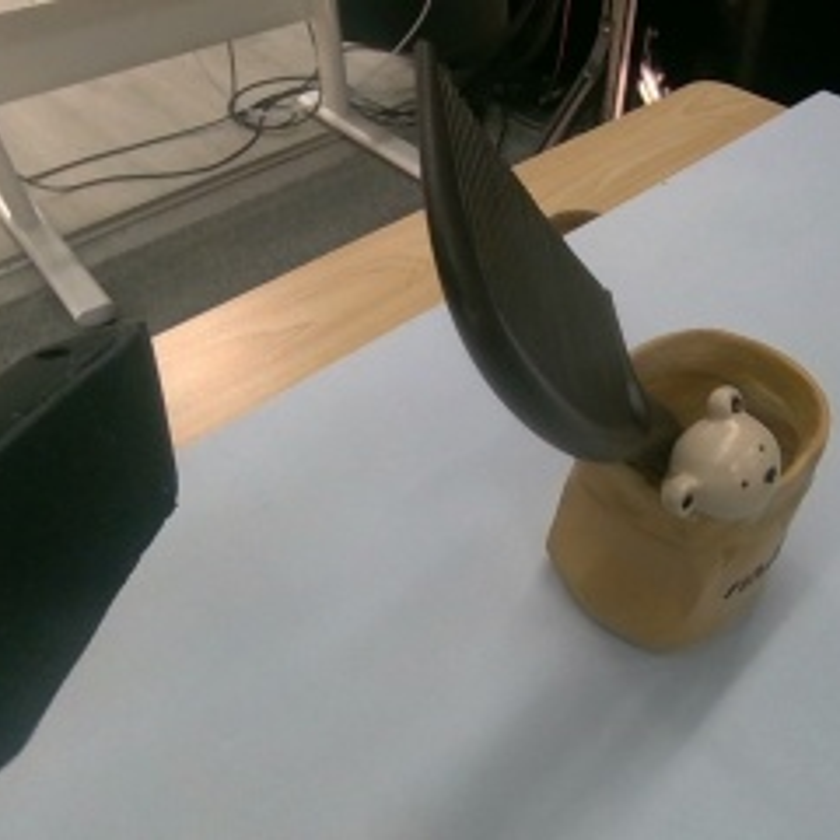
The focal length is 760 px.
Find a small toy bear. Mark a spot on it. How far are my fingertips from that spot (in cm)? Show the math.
Where the fingertips would meet: pixel (534, 387), depth ≈ 10.8 cm
Small toy bear: pixel (726, 456), depth ≈ 18.8 cm
Forward = object depth - fingertip depth = 18.8 - 10.8 = 8.0 cm
Right of the fingertips ≈ 5.1 cm
Down from the fingertips ≈ 1.4 cm
Straight-line distance = sqrt(forward^2 + right^2 + down^2) = sqrt(8.0^2 + 5.1^2 + 1.4^2) = 9.6 cm
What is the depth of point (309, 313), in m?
0.410
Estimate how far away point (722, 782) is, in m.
0.230
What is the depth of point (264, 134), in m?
1.823
